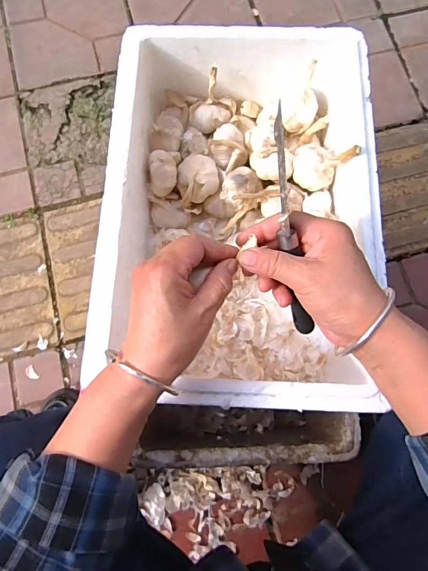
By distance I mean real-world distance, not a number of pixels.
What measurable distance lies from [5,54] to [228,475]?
1.077m

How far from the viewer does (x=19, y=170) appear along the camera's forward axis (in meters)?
0.890

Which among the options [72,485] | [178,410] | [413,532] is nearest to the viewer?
[72,485]

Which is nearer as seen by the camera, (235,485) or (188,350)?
(188,350)

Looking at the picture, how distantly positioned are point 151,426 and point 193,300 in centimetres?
46.9

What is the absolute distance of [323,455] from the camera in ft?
1.679

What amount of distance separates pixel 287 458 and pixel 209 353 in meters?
0.171

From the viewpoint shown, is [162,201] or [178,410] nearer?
[162,201]

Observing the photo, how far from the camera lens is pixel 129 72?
0.462 m

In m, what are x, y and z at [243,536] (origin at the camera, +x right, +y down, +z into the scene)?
(0.053, 0.453, 0.718)

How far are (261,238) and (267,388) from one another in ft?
0.460

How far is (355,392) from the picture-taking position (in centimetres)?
36.5

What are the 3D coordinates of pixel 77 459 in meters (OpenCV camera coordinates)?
(-0.090, 0.115, 0.263)

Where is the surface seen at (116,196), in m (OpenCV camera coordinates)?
(-0.102, -0.093, 0.419)

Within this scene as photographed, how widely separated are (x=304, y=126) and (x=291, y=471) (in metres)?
0.600

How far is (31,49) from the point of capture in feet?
3.169

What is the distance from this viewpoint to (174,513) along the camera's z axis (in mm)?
724

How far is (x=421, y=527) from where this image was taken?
1.149ft

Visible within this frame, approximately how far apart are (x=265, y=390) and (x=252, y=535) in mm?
503

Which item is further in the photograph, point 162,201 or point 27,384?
point 27,384

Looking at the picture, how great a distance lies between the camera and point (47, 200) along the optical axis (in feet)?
2.874

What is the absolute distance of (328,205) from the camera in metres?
0.499

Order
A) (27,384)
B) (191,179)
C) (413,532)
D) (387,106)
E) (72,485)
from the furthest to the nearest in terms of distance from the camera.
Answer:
(387,106)
(27,384)
(191,179)
(413,532)
(72,485)
